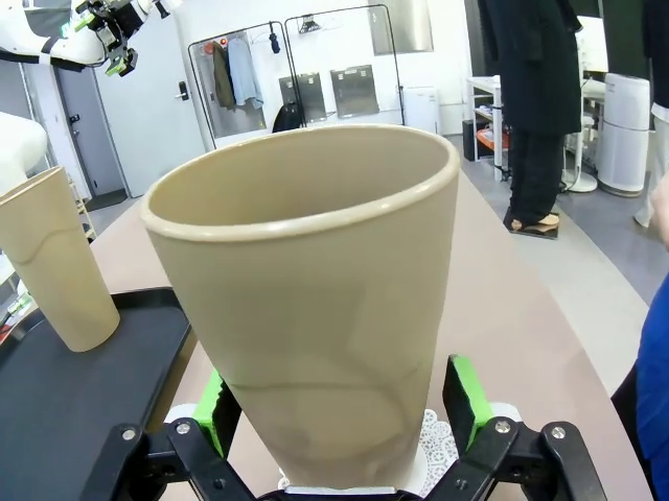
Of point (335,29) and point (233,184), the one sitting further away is point (335,29).
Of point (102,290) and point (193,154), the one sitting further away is point (193,154).
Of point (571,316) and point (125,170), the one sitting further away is point (125,170).
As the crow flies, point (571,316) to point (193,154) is 3.79 metres.
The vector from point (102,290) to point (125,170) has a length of 4.32 metres.
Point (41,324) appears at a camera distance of 0.34 metres.
